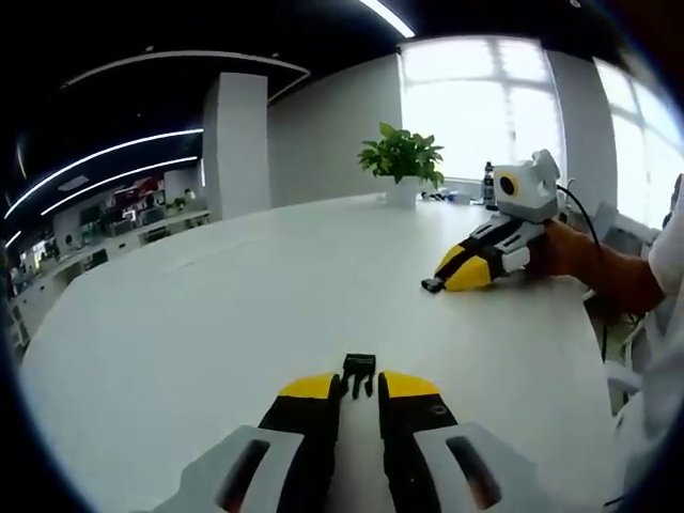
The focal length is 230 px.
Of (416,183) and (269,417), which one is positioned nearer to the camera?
(269,417)

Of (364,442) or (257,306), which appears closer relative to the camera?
(364,442)

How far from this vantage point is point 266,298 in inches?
9.05

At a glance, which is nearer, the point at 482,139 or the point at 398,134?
the point at 398,134

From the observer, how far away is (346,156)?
97.98 inches

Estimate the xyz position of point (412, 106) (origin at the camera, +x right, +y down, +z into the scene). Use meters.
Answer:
(0.657, -1.767, 1.945)

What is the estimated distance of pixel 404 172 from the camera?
78.4cm

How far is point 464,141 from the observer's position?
178.0 centimetres

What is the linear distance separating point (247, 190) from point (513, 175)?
2.56 metres

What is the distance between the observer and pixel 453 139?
1.84m

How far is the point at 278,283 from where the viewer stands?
0.26 metres

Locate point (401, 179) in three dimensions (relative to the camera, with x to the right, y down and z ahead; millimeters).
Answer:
(183, -329, 776)

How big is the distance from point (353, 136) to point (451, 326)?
2702 millimetres

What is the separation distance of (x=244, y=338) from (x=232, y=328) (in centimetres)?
2.1

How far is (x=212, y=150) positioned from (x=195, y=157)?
3310mm

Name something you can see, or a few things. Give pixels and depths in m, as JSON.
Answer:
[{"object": "white round table", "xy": [214, 310], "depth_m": 0.206}]

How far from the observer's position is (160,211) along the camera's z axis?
8.140 ft

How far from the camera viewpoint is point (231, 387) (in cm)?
11.8
